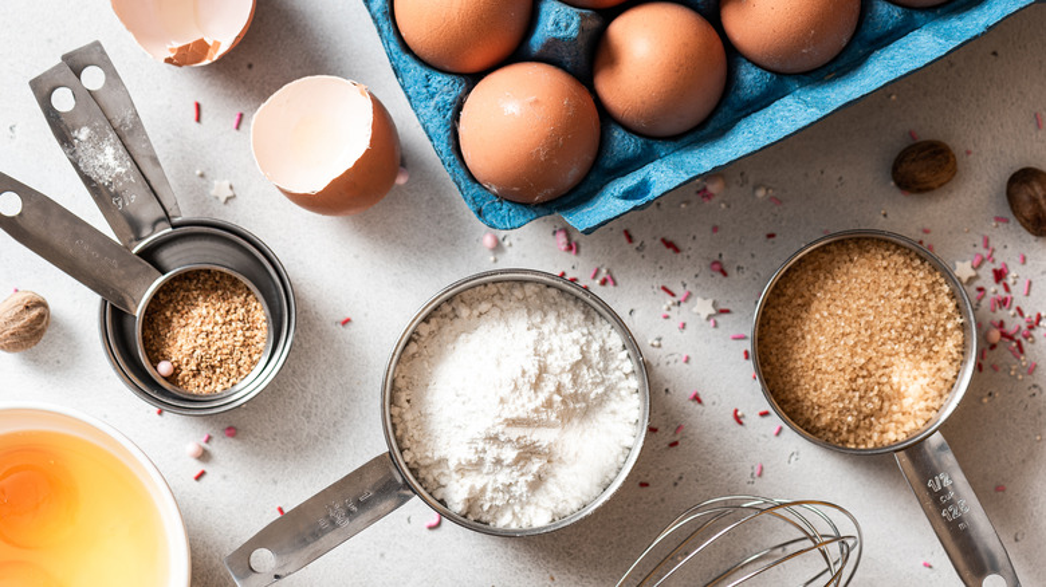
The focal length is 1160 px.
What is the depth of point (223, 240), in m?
0.385
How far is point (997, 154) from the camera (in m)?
0.398
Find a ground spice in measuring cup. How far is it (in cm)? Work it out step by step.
Location: (205, 330)
Edge pixels: (160, 287), (250, 371)
Apparent span = sqrt((250 - 160)^2 + (371 - 287)^2) = 123 px
True span: about 4.0 cm
Distance from the camera = focal length * true span / apparent span = 1160 * 4.0 / 123 = 37.7 cm
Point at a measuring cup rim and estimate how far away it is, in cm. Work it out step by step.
Location: (588, 303)
Edge pixels: (405, 480), (614, 314)
Apparent span = sqrt((614 - 405)^2 + (480 - 314)^2) = 267 px
True span: about 8.4 cm
Distance from the camera = focal length * true span / apparent span = 1160 * 8.4 / 267 = 36.5 cm
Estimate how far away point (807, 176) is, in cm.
39.8
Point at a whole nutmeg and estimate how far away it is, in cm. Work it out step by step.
Location: (924, 166)
Edge pixels: (893, 177), (954, 156)
Apparent span = sqrt((954 - 893)^2 + (177 - 156)^2) = 65 px
True span: about 2.1 cm
Distance from the camera = focal length * true span / apparent span = 1160 * 2.1 / 65 = 37.5 cm
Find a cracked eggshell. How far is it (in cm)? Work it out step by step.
Location: (326, 145)
Edge pixels: (259, 107), (393, 184)
Apparent span = sqrt((393 - 259)^2 + (184 - 107)^2) = 155 px
True span: about 5.0 cm
Distance from the camera = focal length * true span / apparent span = 1160 * 5.0 / 155 = 37.4 cm
